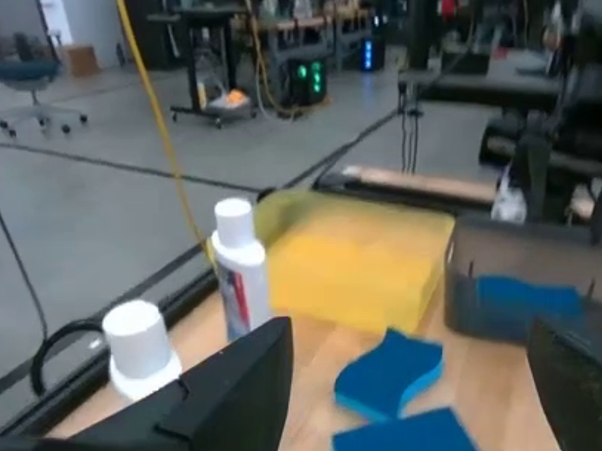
(1) Is the blue sponge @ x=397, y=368 narrow enough for the jaws at an opening of 3 centimeters?
Solution: No.
(2) Relative to the labelled bottle @ x=235, y=244, how far left/right, up/down and forward/back is the blue sponge @ x=397, y=368, using the camera's directions? [centimetres] Positive means right and up and forward.
Solution: [12.4, -11.4, 9.1]
